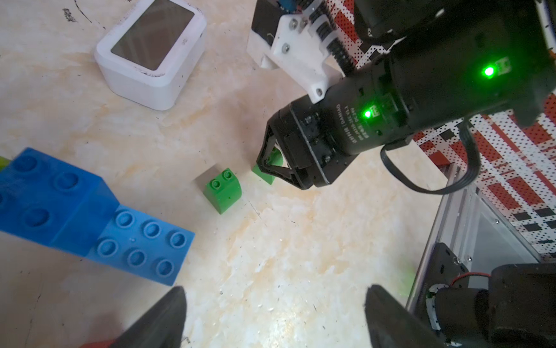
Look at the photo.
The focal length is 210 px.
Operator: The spot at <229, 44> to the spot at <180, 92>, how far? Answer in cm. A rough figure will do. Say it as you would aloud.
Robot: twelve centimetres
Operator: How far is the spot at <30, 87> from where the picture was taken? Answer in cm. A rough figure will do. Say it as you would aloud.
Robot: twenty-two centimetres
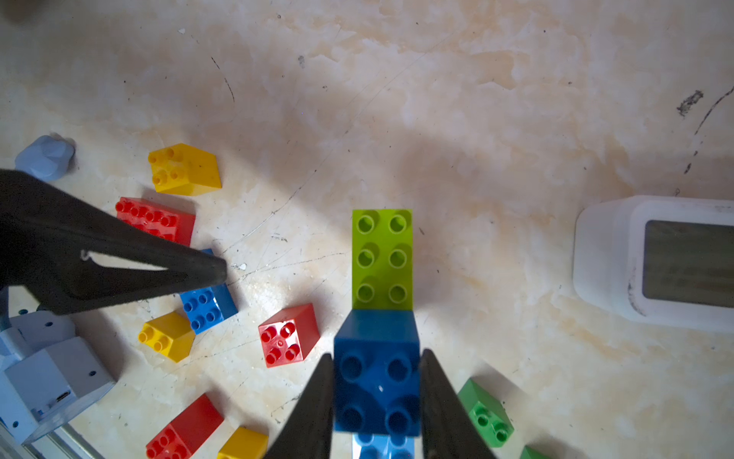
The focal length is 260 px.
Operator: The spot at <285, 130> to the spot at <299, 102>, how far? Answer in cm. A rough figure will do. Say it as you would aloud.
Robot: three centimetres
Operator: How far is the spot at <285, 130> from where the picture was taken? Answer in cm. A rough figure will do. Say it as you would aloud.
Robot: twenty-four centimetres
